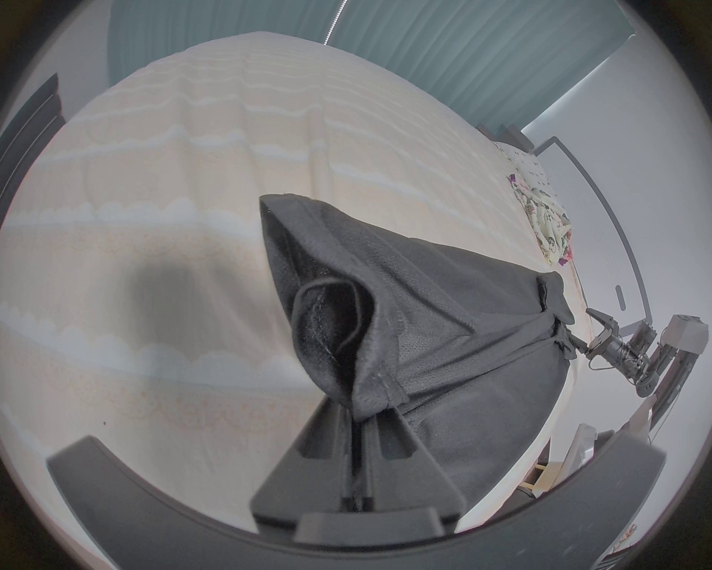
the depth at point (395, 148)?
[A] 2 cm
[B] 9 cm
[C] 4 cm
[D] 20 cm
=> D
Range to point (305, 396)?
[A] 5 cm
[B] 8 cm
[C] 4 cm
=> B
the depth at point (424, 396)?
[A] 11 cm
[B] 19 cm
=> A
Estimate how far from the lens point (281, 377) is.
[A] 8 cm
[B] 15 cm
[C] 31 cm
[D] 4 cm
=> A
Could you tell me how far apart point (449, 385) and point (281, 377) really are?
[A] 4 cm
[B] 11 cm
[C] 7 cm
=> B
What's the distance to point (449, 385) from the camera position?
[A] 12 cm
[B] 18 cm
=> A
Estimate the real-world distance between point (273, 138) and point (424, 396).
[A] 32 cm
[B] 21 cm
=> B
